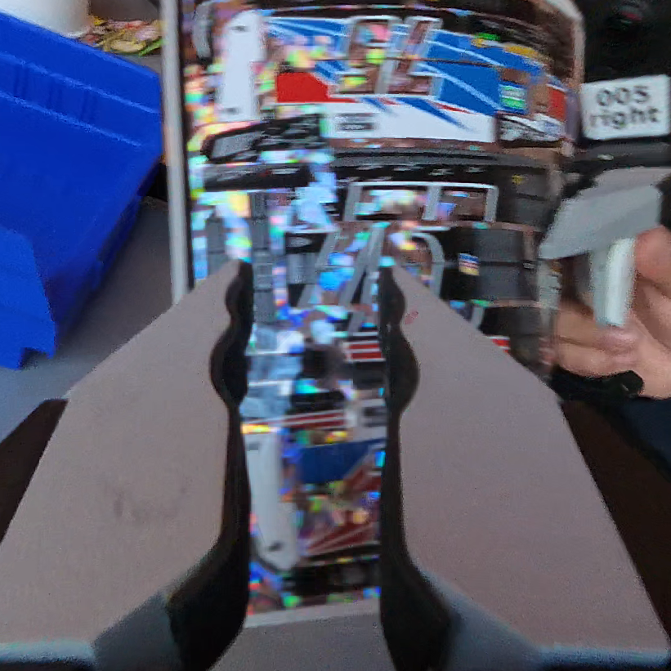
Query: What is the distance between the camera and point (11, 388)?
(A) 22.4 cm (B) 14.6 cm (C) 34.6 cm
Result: C
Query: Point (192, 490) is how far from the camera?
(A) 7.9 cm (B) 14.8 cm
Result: A
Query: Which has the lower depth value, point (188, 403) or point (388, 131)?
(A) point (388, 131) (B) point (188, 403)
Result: B
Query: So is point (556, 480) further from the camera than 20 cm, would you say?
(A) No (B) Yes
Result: A
